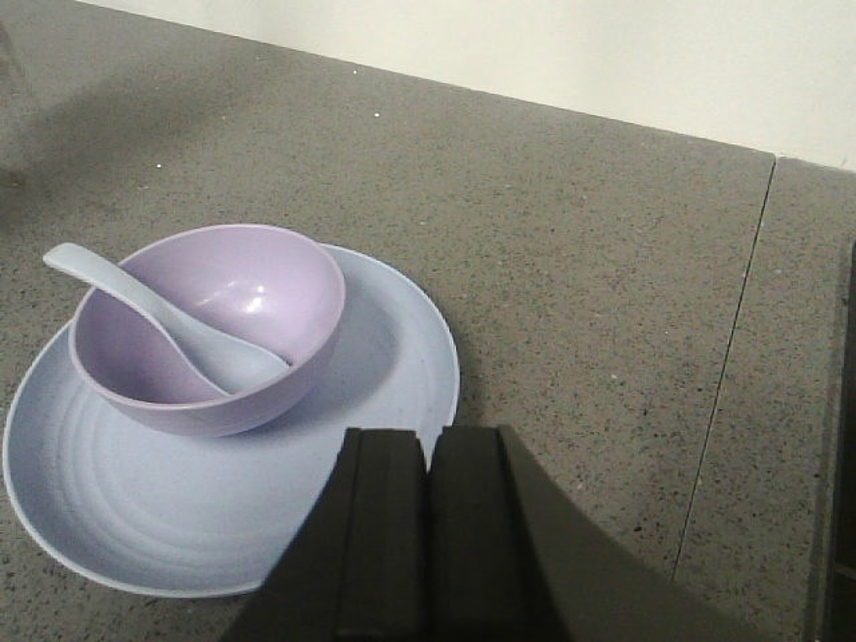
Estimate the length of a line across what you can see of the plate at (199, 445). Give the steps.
True size ≈ 21.3 cm
Edge pixels: (12, 502), (458, 367)
Size in pixels = √((458 - 12)² + (502 - 367)²) = 466 px
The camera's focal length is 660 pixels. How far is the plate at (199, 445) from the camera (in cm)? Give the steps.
Distance from the camera = focal length × true size / size in pixels = 660 × 21.3 / 466 = 30.2 cm
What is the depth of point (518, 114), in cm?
61.7
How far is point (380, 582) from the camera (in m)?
0.076
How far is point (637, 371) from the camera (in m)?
0.388
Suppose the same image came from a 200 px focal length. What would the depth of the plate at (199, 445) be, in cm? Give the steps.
Distance from the camera = focal length × true size / size in pixels = 200 × 21.3 / 466 = 9.1 cm
